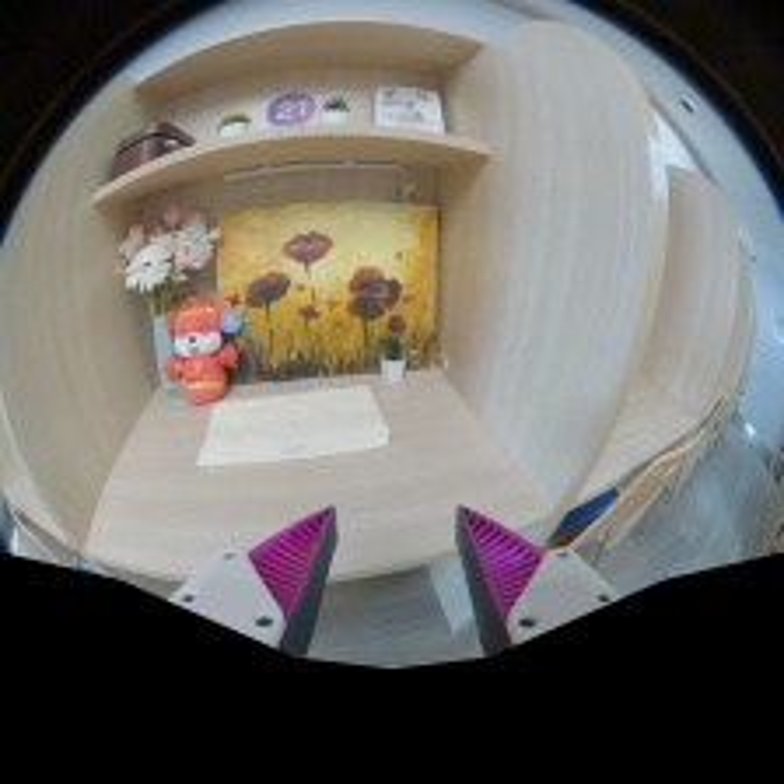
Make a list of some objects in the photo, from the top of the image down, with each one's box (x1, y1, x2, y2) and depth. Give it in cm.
1. poppy flower painting: [217, 203, 438, 382]; 61.2 cm
2. pink and white flowers: [116, 203, 220, 312]; 42.8 cm
3. red plush toy: [161, 298, 238, 406]; 53.4 cm
4. small potted plant: [378, 315, 406, 382]; 66.8 cm
5. blue vase: [154, 315, 182, 399]; 51.9 cm
6. cream cloth: [196, 385, 388, 466]; 53.9 cm
7. wooden chair: [542, 490, 620, 550]; 80.5 cm

